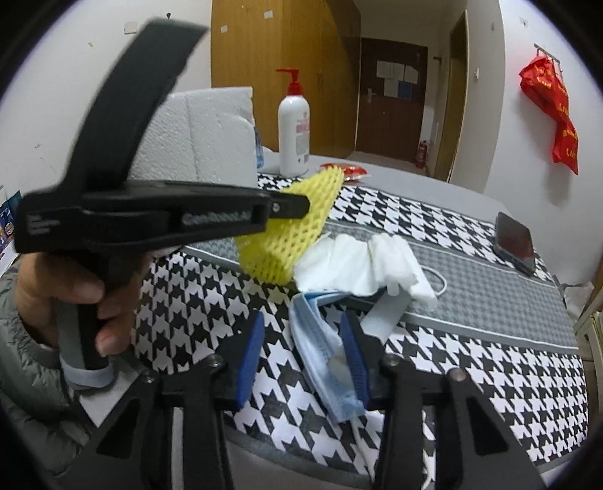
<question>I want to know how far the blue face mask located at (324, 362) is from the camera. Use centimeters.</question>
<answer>About 13 centimeters.</answer>
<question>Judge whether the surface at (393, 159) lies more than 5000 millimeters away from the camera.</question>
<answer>No.</answer>
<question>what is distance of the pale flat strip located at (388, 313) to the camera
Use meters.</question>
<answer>I'd say 0.16 meters.</answer>
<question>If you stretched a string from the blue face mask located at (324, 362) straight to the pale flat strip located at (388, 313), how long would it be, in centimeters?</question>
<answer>roughly 6 centimeters</answer>
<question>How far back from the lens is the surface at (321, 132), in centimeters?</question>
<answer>Close to 199 centimeters.</answer>
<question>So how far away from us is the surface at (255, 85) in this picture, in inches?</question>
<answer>Approximately 47 inches.</answer>
